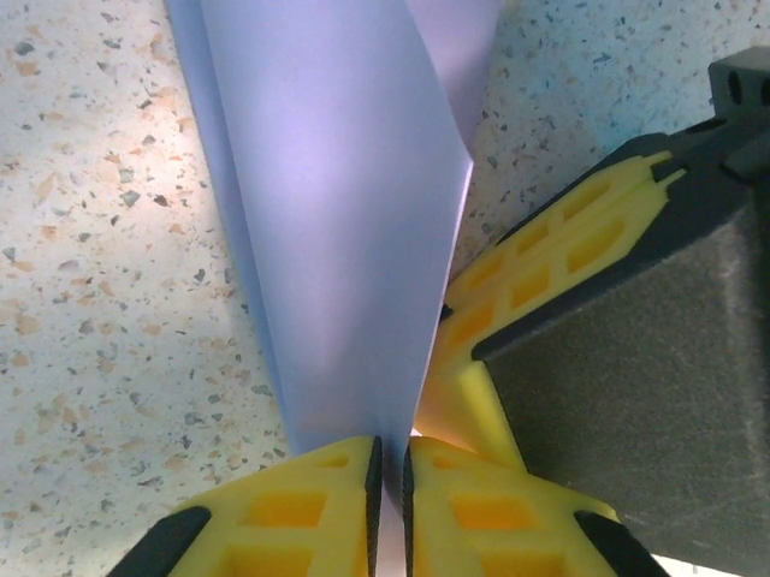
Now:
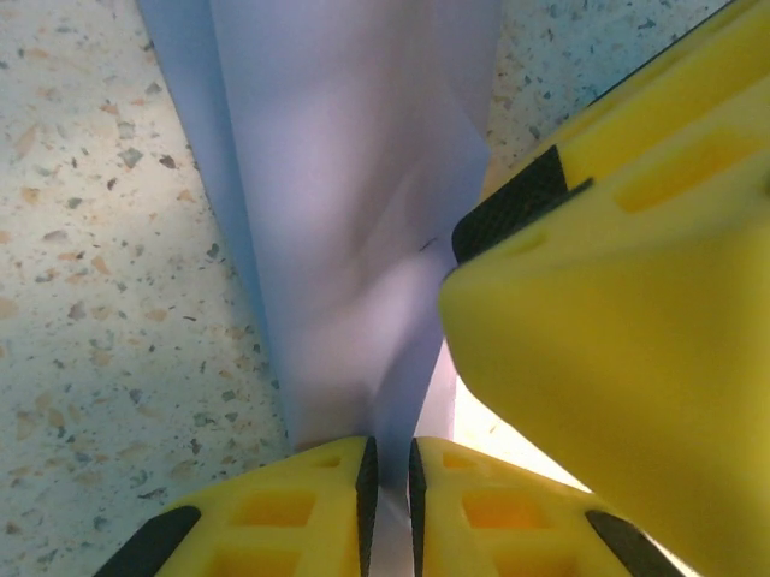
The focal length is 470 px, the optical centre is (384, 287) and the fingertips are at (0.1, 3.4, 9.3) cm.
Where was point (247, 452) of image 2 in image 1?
[231, 448]
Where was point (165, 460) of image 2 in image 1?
[160, 453]
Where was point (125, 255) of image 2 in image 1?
[126, 279]
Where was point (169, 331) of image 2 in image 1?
[163, 343]
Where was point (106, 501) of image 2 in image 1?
[111, 487]
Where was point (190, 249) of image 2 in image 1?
[180, 274]
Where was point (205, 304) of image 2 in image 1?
[193, 320]
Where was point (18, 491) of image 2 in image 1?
[39, 476]
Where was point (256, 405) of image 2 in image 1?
[238, 407]
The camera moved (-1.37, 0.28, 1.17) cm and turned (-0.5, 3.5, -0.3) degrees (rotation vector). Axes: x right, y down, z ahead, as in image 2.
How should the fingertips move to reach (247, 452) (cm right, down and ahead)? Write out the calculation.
Match in image 1: (231, 448)
Lens distortion: small
Corrected for the turn = (231, 448) rotated by (0.5, -3.5, 0.3) degrees = (198, 446)
Disparity in x = 198 - 247 = -49 px
Pixels from centre = 198 - 384 = -186 px
Depth = (focal length * move right - pixels from centre * move ahead) / disparity = (470 * (-1.37) - (-186) * 1.17) / (-49) = (-643.9 - (-217.62)) / (-49) = -426.28 / (-49) = 8.7 cm
Right of the camera = (x - centre x) * depth / focal length = (247 - 384) * 8.7 / 470 = -2.5 cm
Down from the camera = (y - centre y) * depth / focal length = (452 - 287) * 8.7 / 470 = 3.1 cm
Offset = (right, down, depth) - fingertips = (-2.5, 3.1, 8.7) - (0.1, 3.4, 9.3) = (-2.6, -0.3, -0.6) cm
If I closed now, would that point be between the fingertips? maybe
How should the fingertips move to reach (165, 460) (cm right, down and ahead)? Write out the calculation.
Match in image 1: (160, 453)
Lens distortion: small
Corrected for the turn = (160, 453) rotated by (0.5, -3.5, 0.3) degrees = (124, 452)
Disparity in x = 124 - 165 = -41 px
Pixels from centre = 124 - 384 = -260 px
Depth = (focal length * move right - pixels from centre * move ahead) / disparity = (470 * (-1.37) - (-260) * 1.17) / (-41) = (-643.9 - (-304.2)) / (-41) = -339.7 / (-41) = 8.3 cm
Right of the camera = (x - centre x) * depth / focal length = (165 - 384) * 8.3 / 470 = -3.9 cm
Down from the camera = (y - centre y) * depth / focal length = (460 - 287) * 8.3 / 470 = 3.1 cm
Offset = (right, down, depth) - fingertips = (-3.9, 3.1, 8.3) - (0.1, 3.4, 9.3) = (-4.0, -0.3, -1.0) cm
If I closed now, would that point be between the fingertips? maybe
